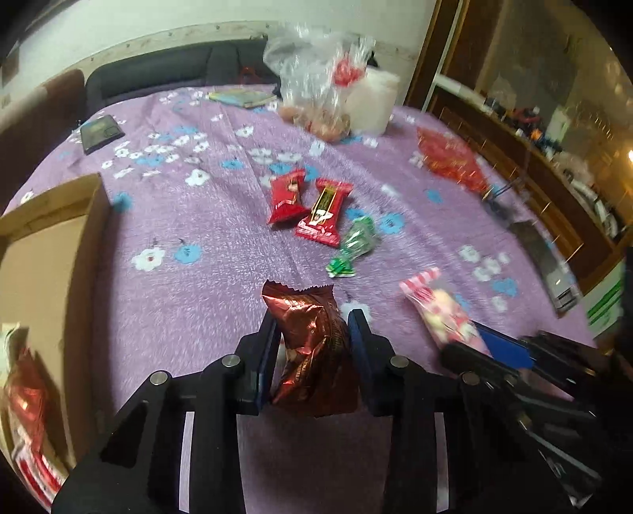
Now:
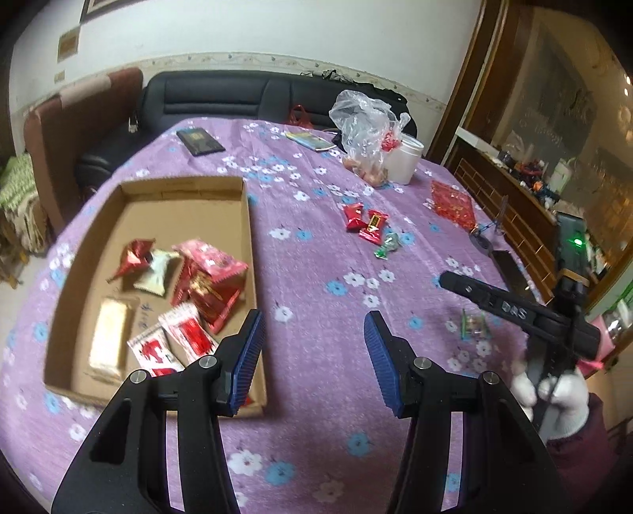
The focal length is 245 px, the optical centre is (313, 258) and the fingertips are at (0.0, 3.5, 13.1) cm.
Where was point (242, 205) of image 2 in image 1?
[85, 222]
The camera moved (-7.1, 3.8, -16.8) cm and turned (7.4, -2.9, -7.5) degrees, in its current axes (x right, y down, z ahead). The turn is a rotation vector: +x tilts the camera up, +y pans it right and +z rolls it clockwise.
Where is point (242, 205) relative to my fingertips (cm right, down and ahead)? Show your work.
Same point in image 1: (85, 222)
Lens distortion: too large to triangulate
Estimated depth ≈ 33.0 cm
Right of the camera ≈ -10.1 cm
Down from the camera ≈ -7.6 cm
Offset = (right, down, depth) − fingertips = (-10.1, -7.6, 33.0) − (0.0, 3.5, 13.1) = (-10.1, -11.1, 19.9) cm
Between the fingers? no
